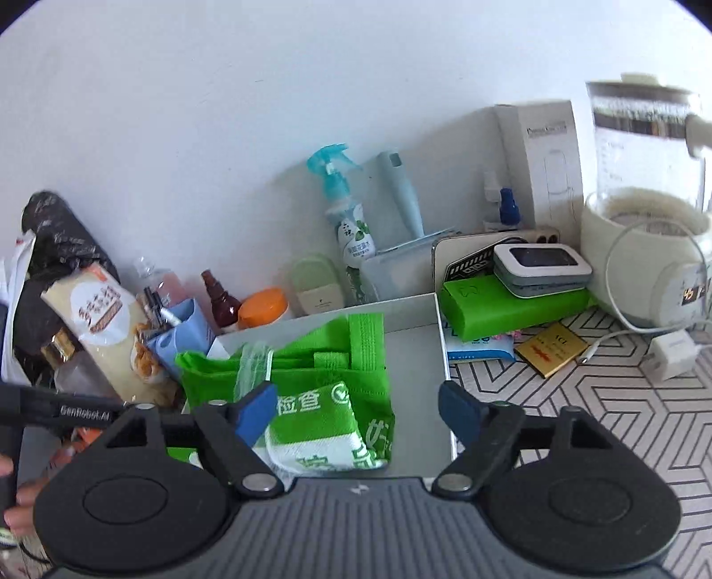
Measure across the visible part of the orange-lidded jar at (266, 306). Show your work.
Actual size ~ 6.3 cm
Edge pixels: (238, 313), (287, 301)
Apparent size = sqrt((287 - 238)**2 + (313 - 301)**2) = 50 px
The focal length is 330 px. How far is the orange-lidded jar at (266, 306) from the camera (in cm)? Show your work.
Distance = focal length * actual size / apparent size = 330 * 6.3 / 50 = 41.6 cm
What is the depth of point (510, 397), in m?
0.237
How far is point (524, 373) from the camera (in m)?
0.250
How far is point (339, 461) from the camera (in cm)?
19.7
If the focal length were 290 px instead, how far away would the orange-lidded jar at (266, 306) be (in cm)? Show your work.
Distance = focal length * actual size / apparent size = 290 * 6.3 / 50 = 36.5 cm
